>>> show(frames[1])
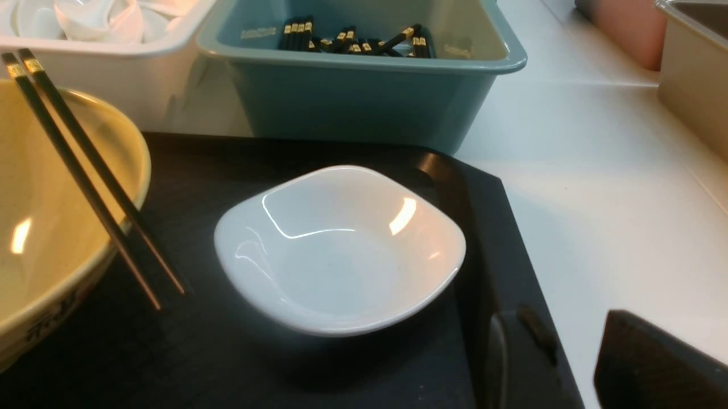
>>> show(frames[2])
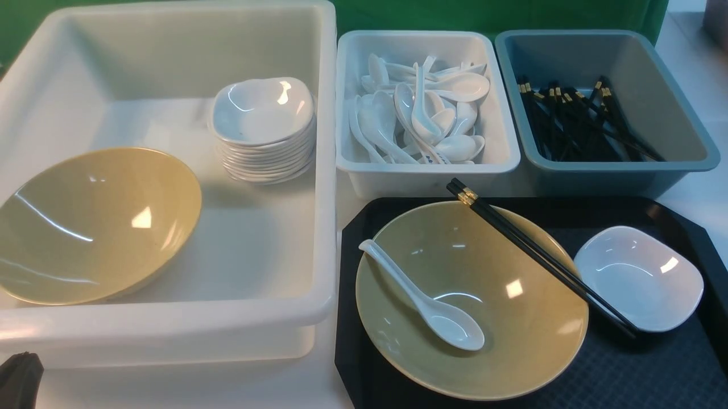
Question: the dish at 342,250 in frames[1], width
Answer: ~12.4 cm

